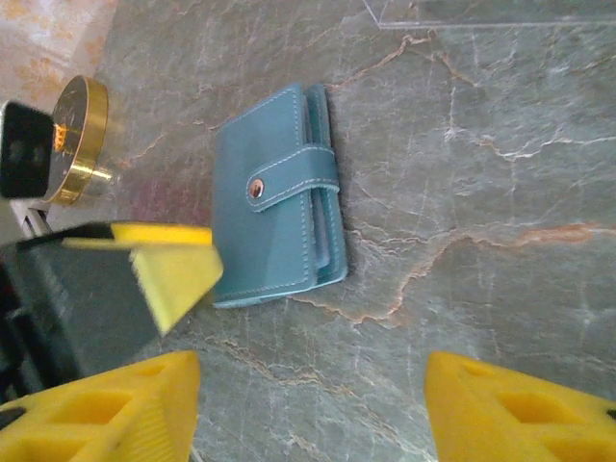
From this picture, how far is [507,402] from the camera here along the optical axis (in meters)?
0.07

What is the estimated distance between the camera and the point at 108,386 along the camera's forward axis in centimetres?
7.1

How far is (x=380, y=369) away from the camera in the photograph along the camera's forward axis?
149mm

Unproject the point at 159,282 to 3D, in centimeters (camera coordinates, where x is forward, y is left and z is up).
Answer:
(14.7, 6.0, -2.1)

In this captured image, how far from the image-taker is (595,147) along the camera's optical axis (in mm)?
117

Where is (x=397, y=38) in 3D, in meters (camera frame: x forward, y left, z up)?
(0.174, -0.040, 0.088)

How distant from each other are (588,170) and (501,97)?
40 mm

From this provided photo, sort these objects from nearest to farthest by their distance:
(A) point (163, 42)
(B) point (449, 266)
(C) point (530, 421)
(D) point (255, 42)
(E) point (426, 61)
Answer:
(C) point (530, 421) → (B) point (449, 266) → (E) point (426, 61) → (D) point (255, 42) → (A) point (163, 42)

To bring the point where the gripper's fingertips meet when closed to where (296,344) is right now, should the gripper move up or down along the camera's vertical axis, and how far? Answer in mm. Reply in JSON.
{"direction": "down", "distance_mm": 20}

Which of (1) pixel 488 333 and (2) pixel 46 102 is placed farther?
(2) pixel 46 102

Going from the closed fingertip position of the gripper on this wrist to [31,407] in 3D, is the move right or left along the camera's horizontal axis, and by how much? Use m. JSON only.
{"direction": "left", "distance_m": 0.049}

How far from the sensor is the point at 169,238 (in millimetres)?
212

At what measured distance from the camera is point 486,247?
13.2 centimetres

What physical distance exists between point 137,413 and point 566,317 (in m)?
0.12

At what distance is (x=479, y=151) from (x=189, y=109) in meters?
0.23

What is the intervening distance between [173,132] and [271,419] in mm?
225

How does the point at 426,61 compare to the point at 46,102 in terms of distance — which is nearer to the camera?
the point at 426,61

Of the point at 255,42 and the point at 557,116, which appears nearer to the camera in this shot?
the point at 557,116

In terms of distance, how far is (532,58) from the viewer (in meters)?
0.13

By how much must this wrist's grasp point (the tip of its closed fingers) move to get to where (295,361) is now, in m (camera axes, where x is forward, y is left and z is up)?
(0.084, 0.008, -0.028)

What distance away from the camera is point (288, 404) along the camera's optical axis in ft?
0.58

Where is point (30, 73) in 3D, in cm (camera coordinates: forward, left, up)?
(49.6, 37.5, 20.5)

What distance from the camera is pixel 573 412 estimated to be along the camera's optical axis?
63 mm

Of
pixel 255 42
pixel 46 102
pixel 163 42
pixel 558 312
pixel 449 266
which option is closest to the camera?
pixel 558 312

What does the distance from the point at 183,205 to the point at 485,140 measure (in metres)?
0.20

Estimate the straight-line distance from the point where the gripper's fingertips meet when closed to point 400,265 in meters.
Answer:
0.07

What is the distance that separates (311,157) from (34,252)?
115 mm
